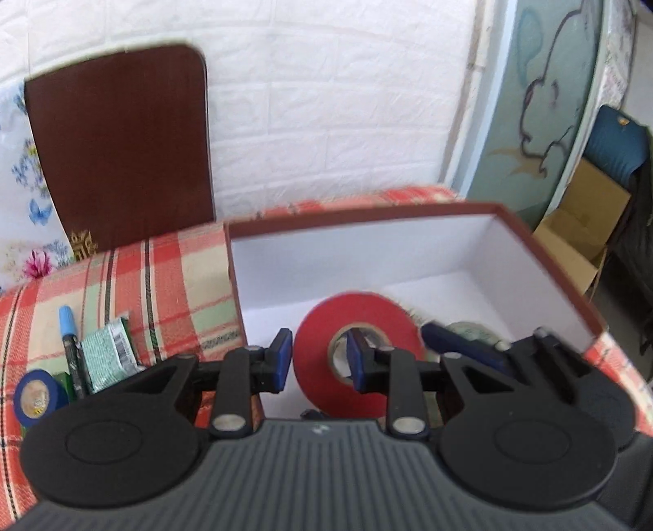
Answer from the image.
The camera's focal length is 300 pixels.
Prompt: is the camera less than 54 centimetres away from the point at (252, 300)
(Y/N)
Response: Y

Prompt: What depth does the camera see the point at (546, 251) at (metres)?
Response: 0.235 metres

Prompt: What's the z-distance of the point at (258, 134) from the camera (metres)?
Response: 0.375 metres

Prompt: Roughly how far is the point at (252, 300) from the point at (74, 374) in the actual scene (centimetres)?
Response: 18.5 centimetres

